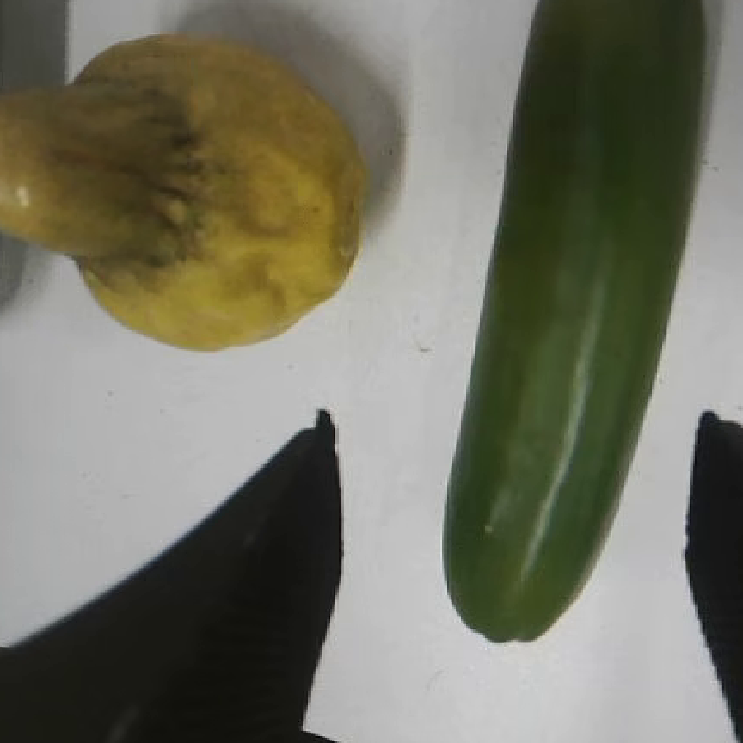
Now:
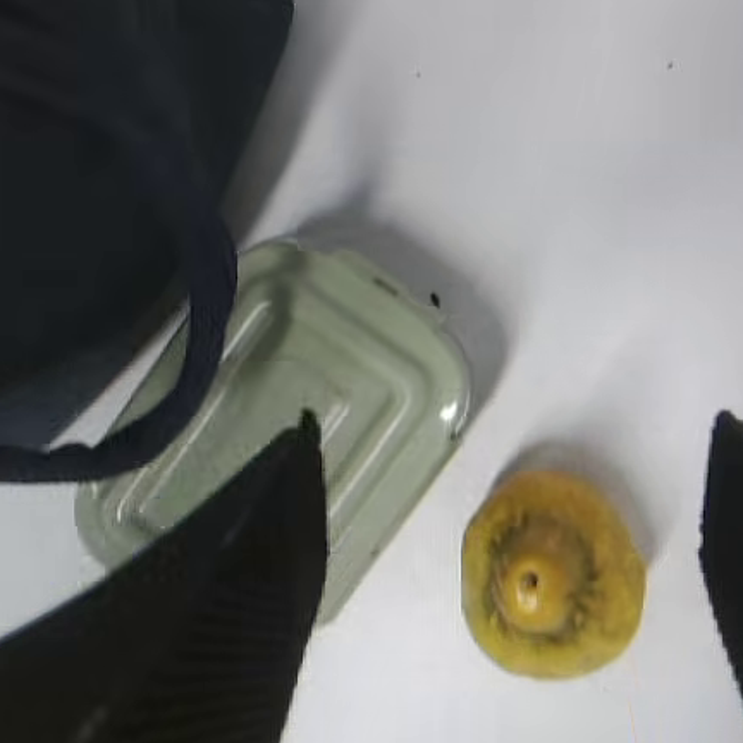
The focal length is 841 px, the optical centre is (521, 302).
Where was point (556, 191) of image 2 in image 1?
out of view
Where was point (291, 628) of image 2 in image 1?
on the gripper
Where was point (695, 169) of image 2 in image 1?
out of view
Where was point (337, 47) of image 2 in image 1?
out of view
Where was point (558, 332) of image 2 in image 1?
out of view
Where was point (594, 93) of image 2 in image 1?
out of view
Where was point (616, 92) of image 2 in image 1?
out of view
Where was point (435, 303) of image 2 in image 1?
out of view
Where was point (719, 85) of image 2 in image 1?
out of view
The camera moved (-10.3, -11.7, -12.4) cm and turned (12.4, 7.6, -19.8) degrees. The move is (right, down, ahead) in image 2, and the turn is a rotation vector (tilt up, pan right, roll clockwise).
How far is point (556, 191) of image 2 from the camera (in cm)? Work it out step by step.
Match in image 1: out of view, so can't triangulate
Estimated depth ≈ 34.4 cm
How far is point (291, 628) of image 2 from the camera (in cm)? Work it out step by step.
Match in image 1: it moves with the camera, so can't triangulate
Estimated depth ≈ 10.5 cm
